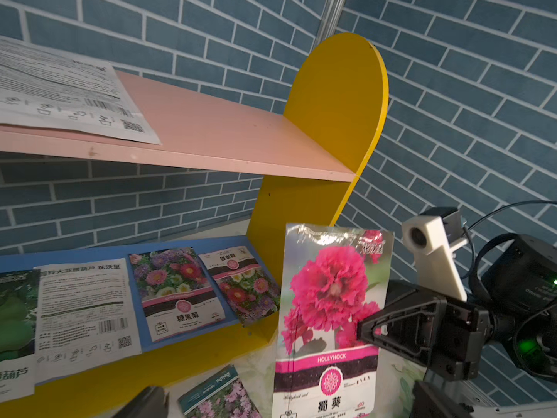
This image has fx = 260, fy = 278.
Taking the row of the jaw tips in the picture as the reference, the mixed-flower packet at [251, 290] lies above it.
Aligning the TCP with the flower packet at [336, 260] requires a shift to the right.
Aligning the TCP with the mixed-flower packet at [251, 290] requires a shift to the left.
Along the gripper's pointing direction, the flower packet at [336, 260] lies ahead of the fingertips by 13 centimetres.
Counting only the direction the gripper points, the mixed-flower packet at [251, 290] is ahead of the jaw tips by 34 centimetres.
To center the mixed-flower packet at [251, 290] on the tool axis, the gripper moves 7 centimetres to the left and 22 centimetres down.
